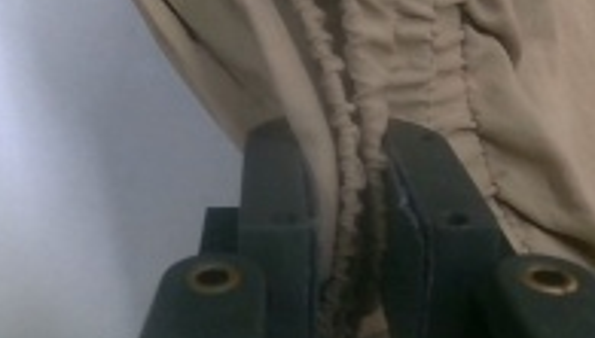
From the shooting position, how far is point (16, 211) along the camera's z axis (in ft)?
0.485

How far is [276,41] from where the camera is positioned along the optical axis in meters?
0.116

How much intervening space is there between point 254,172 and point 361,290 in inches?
0.98

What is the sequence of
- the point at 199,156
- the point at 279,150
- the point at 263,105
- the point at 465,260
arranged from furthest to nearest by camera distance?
the point at 199,156 → the point at 263,105 → the point at 279,150 → the point at 465,260

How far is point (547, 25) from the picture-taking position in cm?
17.9

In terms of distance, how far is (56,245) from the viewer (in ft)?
0.482

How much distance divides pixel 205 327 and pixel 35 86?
117mm

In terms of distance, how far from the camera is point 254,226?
0.252 feet

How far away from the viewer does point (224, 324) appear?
6.3cm

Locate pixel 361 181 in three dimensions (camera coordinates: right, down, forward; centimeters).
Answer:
(1.0, 0.2, 10.7)

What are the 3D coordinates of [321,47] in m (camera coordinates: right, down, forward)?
(0.004, -0.021, 0.115)

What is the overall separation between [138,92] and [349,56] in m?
0.069

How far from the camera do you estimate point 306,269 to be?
0.078 m

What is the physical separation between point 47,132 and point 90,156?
1.2 cm

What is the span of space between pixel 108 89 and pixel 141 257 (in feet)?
0.145

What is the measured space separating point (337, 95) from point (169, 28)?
57 millimetres

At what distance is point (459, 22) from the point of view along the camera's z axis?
149mm

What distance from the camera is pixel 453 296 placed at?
7.7cm

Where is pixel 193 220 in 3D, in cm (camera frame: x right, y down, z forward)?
(-2.4, 1.2, 15.4)

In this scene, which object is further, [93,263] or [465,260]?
[93,263]

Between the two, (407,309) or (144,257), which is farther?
(144,257)

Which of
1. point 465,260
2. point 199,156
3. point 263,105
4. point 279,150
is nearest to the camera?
point 465,260

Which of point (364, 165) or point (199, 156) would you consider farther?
point (199, 156)
